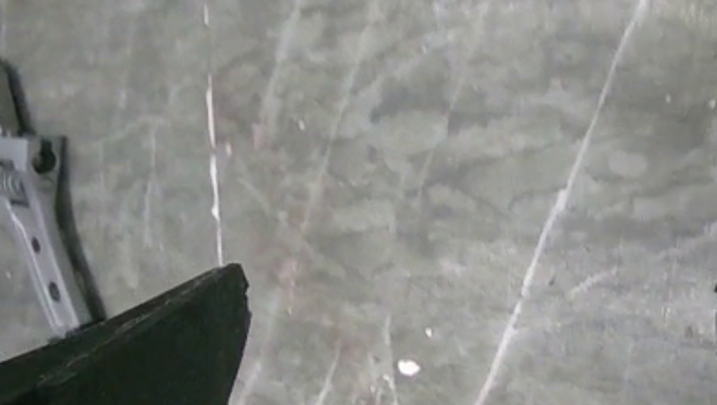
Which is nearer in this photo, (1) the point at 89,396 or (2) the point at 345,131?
(1) the point at 89,396

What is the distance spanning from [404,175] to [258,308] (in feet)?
0.279

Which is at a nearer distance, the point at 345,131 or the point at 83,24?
the point at 345,131

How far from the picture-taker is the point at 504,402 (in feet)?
0.741

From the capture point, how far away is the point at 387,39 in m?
0.229

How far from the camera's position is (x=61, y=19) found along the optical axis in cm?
33.5

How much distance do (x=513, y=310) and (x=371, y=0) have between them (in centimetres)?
9.7

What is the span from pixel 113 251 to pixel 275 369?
0.094m

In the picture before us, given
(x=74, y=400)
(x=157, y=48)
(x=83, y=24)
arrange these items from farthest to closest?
(x=83, y=24)
(x=157, y=48)
(x=74, y=400)

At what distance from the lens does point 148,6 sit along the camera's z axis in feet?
0.977

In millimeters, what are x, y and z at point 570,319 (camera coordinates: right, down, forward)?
(56, 31, 206)

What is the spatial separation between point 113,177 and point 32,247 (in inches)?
2.29

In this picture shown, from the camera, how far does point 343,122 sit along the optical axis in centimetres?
24.7

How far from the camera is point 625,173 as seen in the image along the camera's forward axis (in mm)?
188

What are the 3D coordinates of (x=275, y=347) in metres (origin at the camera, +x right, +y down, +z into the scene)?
(-0.027, 0.050, 0.288)

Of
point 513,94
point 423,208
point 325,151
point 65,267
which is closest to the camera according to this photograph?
point 513,94

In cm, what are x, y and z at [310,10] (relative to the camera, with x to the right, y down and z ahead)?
(-1.3, -5.8, 24.7)

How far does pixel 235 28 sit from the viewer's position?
0.270 m

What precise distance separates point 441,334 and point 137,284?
0.487ft

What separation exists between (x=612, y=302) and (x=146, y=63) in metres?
0.192

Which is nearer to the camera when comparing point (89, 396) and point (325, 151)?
point (89, 396)

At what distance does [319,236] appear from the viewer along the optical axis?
0.263 meters

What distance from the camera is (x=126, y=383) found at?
0.366 feet
